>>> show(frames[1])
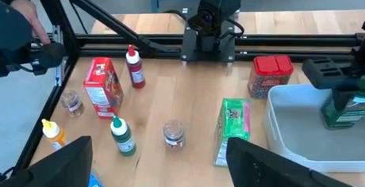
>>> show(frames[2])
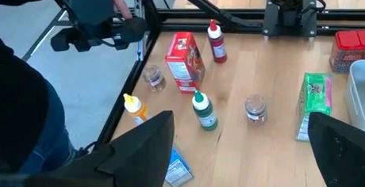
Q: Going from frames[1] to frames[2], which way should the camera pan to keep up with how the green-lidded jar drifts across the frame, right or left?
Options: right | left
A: right
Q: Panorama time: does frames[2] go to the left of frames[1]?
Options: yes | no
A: yes
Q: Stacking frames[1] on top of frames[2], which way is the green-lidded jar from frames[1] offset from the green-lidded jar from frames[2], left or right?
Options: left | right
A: left
